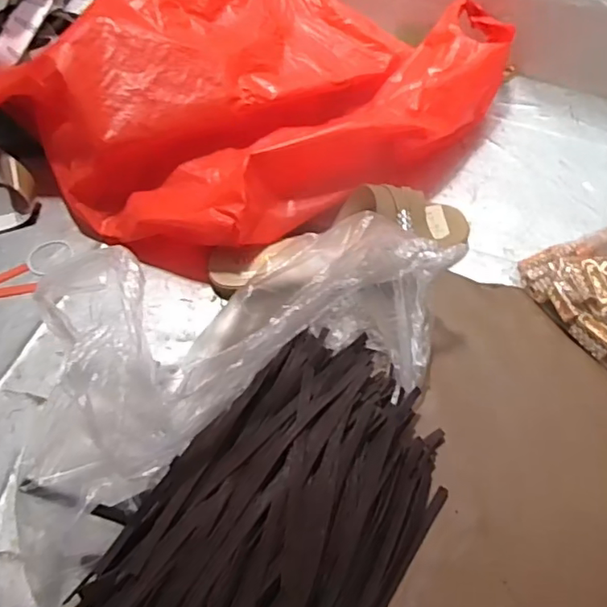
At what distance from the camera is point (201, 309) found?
502 mm

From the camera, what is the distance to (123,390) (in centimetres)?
35.3

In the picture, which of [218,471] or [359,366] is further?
[359,366]

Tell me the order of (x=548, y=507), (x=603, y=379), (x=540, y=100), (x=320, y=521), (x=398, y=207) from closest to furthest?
(x=320, y=521) → (x=548, y=507) → (x=603, y=379) → (x=398, y=207) → (x=540, y=100)

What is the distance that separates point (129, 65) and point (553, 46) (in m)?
0.494

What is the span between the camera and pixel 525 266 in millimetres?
504

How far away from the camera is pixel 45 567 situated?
36.3 cm

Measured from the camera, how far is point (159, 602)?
1.085 ft

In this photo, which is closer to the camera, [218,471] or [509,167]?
[218,471]

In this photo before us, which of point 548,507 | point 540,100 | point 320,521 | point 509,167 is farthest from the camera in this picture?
point 540,100

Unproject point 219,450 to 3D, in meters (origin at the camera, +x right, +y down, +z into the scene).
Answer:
(-0.053, 0.099, 0.389)

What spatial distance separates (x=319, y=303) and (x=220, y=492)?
0.136 meters

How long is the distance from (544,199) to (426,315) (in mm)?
229

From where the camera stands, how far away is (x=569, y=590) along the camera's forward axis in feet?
1.194

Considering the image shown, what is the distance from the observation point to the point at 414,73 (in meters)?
0.587

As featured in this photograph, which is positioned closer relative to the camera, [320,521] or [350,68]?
[320,521]

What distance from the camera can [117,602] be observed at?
13.25 inches

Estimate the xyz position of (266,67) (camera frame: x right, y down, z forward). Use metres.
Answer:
(-0.033, -0.242, 0.574)

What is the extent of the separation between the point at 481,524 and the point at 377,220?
0.783 ft

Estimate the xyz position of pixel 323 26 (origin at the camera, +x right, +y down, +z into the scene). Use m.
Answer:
(0.026, -0.303, 0.607)

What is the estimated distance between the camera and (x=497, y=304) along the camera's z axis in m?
0.493

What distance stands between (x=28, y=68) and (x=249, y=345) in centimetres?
31.6

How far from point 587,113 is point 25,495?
0.679 meters
